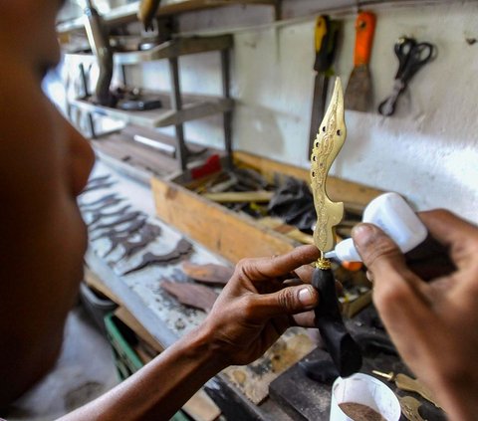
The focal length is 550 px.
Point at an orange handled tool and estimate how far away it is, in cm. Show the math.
Position in the image: (361, 65)
Opposite edges: (357, 110), (366, 12)
Size in the image = √((366 - 357)² + (110 - 12)²) = 98 px
True size ≈ 21.0 cm
Distance from the camera = focal length · true size / size in the image = 550 · 21.0 / 98 = 117.9 cm
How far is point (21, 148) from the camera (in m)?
0.526
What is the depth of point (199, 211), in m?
1.337
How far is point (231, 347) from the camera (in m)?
0.858
